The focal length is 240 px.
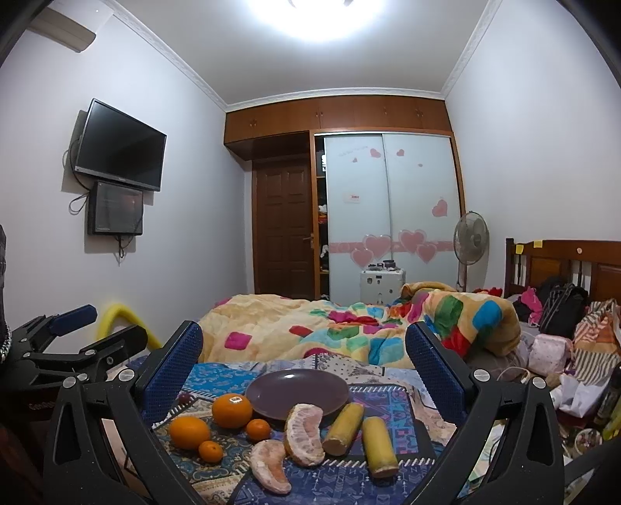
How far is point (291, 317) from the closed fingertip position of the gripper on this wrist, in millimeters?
907

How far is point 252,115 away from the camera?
2.385 m

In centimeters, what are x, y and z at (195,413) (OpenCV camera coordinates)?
(-19.3, 28.0, 33.2)

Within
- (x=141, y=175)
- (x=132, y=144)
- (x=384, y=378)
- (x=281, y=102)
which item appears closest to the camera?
(x=384, y=378)

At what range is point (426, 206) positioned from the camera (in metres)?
2.097

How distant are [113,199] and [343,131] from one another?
7.006 ft

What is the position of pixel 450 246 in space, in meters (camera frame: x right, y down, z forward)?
(1.448, -0.114, 2.052)

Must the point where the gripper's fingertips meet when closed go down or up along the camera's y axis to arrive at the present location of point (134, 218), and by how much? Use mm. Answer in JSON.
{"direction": "up", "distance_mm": 277}

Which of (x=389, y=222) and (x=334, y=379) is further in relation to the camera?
(x=389, y=222)

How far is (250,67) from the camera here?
1712mm

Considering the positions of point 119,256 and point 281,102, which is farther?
point 281,102

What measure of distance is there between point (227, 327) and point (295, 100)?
97.79 inches

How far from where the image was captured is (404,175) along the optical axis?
2.134 metres

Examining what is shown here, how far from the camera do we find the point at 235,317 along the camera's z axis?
3.066 feet

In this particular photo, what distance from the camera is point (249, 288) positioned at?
312.6 cm

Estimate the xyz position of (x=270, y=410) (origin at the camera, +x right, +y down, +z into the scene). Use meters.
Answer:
(-0.058, 0.266, 0.354)

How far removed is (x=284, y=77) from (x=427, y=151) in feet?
5.405

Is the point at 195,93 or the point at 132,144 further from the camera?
the point at 195,93

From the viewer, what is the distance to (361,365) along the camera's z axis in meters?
0.618

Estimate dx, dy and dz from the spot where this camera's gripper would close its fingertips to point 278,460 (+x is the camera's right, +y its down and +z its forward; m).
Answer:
(-0.034, 0.226, 0.098)

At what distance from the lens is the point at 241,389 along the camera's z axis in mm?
438

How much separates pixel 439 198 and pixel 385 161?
0.654 m

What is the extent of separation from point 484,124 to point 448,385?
222.6cm

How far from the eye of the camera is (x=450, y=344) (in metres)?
0.619

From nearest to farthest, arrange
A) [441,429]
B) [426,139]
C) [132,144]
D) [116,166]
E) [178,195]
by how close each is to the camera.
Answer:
[441,429]
[116,166]
[132,144]
[178,195]
[426,139]

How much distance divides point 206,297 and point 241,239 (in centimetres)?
107.2

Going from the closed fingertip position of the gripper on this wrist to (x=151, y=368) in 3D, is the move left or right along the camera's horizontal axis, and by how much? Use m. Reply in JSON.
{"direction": "left", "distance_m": 0.058}
